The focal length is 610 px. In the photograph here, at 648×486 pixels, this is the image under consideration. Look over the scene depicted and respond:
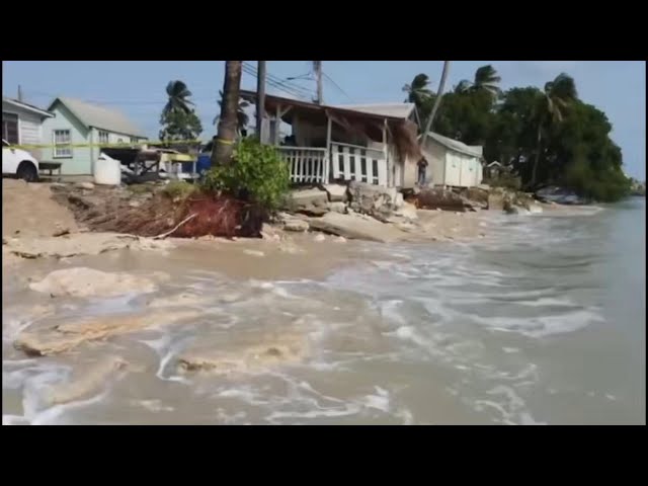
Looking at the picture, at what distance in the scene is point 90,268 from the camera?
7578 mm

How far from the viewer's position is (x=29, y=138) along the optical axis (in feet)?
66.7

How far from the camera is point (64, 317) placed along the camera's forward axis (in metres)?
5.59

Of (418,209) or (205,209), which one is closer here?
(205,209)

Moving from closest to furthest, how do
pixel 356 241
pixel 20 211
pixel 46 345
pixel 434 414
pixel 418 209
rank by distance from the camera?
pixel 434 414
pixel 46 345
pixel 20 211
pixel 356 241
pixel 418 209

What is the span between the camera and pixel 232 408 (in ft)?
13.0

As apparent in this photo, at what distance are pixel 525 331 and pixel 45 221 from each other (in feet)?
25.7

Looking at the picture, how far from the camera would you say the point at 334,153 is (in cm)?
1859

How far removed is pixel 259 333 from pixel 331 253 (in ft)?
18.7

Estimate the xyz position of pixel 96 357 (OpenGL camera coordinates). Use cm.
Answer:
(-174, -88, -466)

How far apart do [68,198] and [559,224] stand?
54.7 feet

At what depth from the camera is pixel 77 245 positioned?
8844mm

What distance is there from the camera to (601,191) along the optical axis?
126 feet

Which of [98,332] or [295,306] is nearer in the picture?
[98,332]

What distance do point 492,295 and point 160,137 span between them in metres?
45.1

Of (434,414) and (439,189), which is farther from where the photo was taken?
(439,189)

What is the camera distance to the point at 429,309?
6992mm

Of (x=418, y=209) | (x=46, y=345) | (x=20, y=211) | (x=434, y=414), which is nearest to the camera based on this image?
(x=434, y=414)

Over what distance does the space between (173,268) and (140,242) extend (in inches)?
61.4

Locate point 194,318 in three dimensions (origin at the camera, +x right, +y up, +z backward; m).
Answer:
(-1.27, -0.74, -5.97)

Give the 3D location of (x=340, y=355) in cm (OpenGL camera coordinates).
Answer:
(14, -94, -509)

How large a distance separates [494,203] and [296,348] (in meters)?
25.1

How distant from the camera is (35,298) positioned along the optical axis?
6.32m
